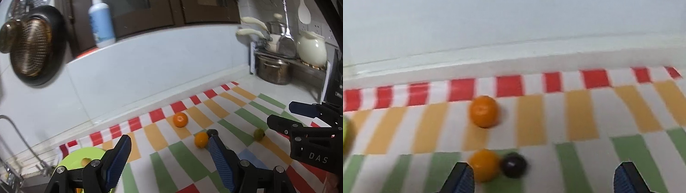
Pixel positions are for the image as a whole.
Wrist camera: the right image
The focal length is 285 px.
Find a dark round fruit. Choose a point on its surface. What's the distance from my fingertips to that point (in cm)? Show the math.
Where the fingertips would meet: pixel (546, 169), depth ≈ 12.9 cm
Dark round fruit: pixel (513, 165), depth ≈ 27.9 cm
Forward = object depth - fingertip depth = 27.9 - 12.9 = 15.0 cm
Right of the fingertips ≈ -3.2 cm
Down from the fingertips ≈ 3.8 cm
Straight-line distance = sqrt(forward^2 + right^2 + down^2) = sqrt(15.0^2 + (-3.2)^2 + 3.8^2) = 15.8 cm
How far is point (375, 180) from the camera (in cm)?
27.9
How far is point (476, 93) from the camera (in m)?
0.424
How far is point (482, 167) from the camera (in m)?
0.272
